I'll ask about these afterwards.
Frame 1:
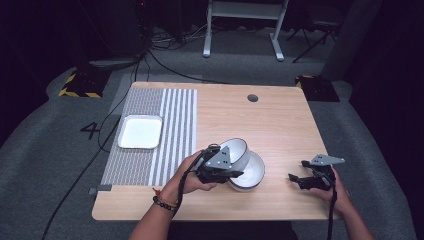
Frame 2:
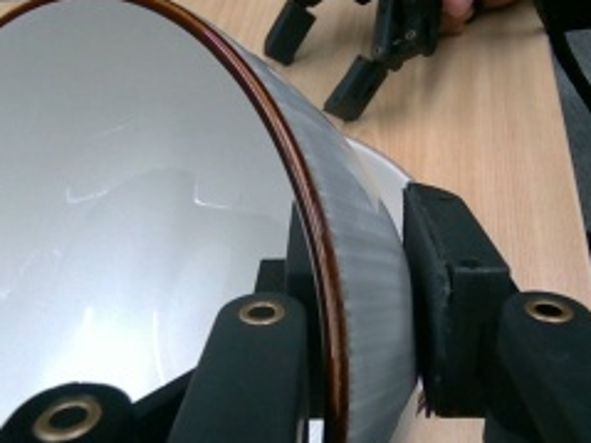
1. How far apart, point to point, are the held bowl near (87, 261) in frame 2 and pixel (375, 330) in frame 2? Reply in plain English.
The distance is about 133 millimetres.
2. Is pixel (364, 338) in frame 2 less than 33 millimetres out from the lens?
No
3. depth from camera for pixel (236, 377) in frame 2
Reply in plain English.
64 millimetres, roughly.
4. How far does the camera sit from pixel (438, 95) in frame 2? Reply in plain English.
I'd say 339 millimetres.
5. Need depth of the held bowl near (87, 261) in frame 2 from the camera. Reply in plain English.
Roughly 185 millimetres.
